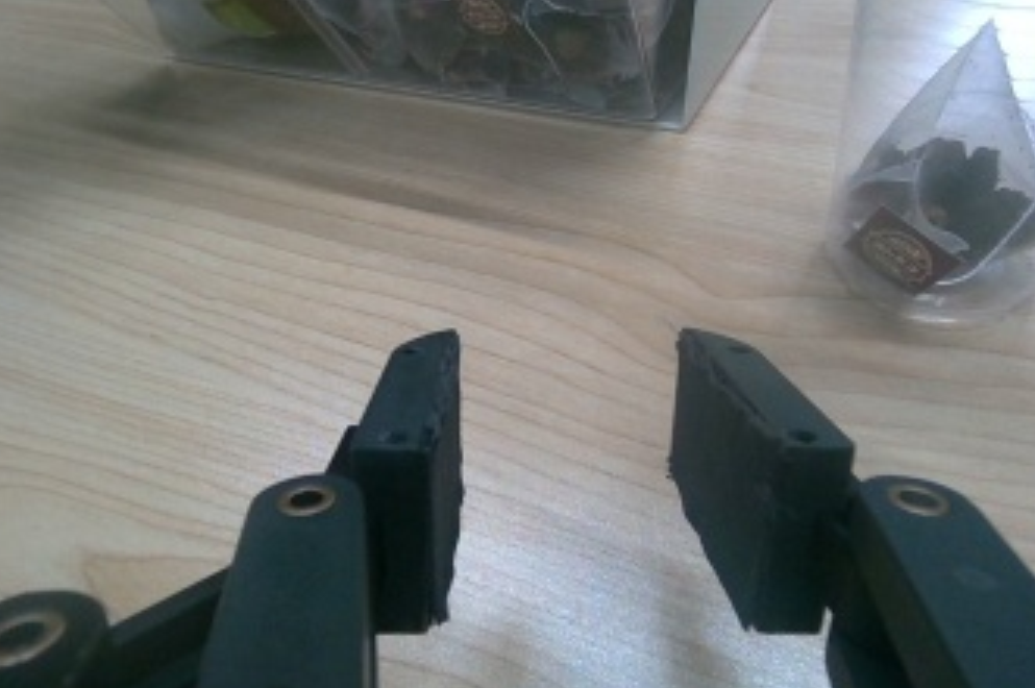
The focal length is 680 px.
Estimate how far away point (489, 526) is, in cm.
14.0
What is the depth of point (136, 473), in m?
0.161
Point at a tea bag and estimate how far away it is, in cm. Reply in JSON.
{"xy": [949, 207], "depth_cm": 14.2}
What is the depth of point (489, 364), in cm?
17.0
